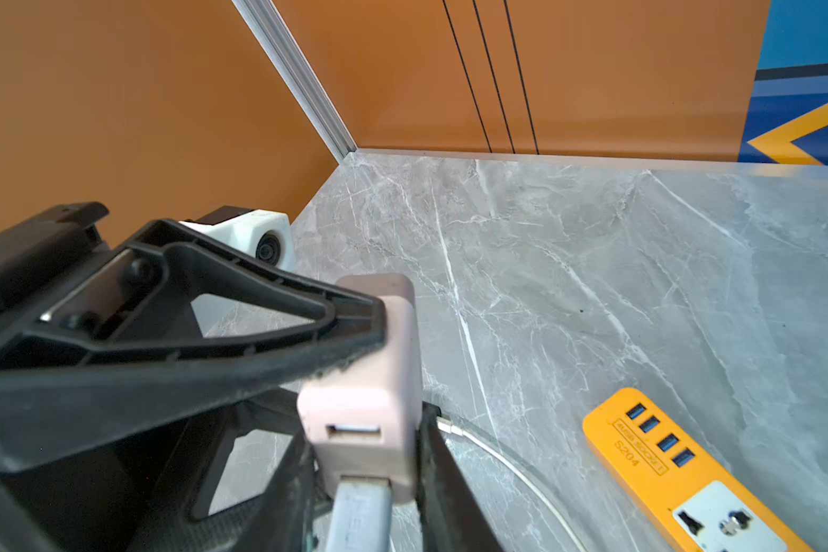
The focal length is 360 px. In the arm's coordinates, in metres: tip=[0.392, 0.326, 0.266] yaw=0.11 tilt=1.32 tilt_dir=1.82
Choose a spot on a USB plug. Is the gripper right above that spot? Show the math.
USB plug: at (358, 520)
Going straight down, the gripper lands at: (370, 444)
Gap right in the image ≈ 0.001 m
Gap up in the image ≈ -0.016 m
Image right, in the arm's axes = (cos(yaw), sin(yaw)) = (cos(0.11), sin(0.11)) = (0.994, 0.110)
Image up, in the arm's axes = (-sin(yaw), cos(yaw)) = (-0.110, 0.994)
Move = gap right × image right + gap up × image up = 0.001 × (0.994, 0.110) + (-0.016) × (-0.110, 0.994) = (0.003, -0.016) m
Goal = tip + move = (0.392, 0.326) + (0.003, -0.016) = (0.395, 0.310) m
Length of the move = √(0.003² + (-0.016)²) = 0.016 m
Lined up (within 0.02 m)? 0.016 < 0.02, so yes
